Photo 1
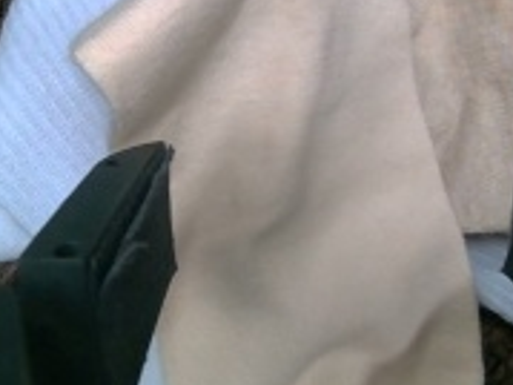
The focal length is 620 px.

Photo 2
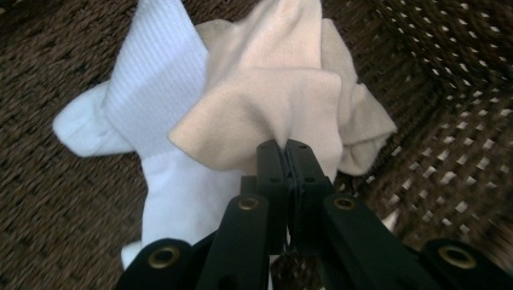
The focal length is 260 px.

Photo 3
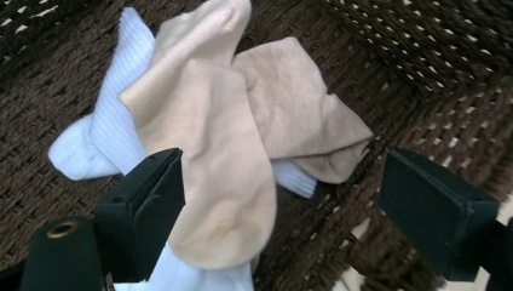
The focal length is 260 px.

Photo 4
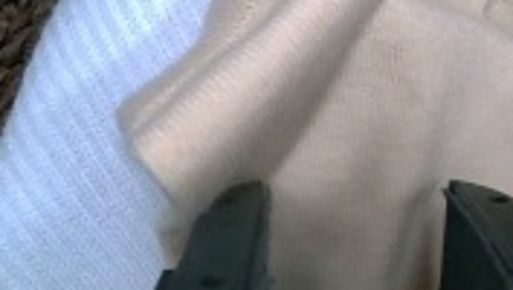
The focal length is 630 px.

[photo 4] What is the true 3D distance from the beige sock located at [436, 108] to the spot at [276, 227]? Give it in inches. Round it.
1 in
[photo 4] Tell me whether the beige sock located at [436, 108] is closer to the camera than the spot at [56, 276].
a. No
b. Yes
b.
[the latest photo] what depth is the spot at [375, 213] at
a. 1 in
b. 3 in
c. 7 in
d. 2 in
b.
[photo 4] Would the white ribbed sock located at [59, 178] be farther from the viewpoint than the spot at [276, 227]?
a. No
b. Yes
b.
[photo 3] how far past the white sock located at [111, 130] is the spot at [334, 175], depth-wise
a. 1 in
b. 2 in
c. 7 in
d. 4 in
a.
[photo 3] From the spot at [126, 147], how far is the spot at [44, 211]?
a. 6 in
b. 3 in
b.
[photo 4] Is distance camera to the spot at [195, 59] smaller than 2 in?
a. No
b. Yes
a.
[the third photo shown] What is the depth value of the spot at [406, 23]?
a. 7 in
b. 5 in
a.
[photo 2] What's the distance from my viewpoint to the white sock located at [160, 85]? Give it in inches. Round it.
6 in
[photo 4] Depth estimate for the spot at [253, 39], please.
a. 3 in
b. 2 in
a.
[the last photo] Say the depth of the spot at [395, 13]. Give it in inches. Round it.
3 in
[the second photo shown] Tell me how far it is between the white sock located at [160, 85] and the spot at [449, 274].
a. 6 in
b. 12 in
a.
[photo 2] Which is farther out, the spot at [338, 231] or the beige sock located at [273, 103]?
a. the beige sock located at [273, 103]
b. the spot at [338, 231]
a.
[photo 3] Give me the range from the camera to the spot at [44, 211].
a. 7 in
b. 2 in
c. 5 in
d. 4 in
a.
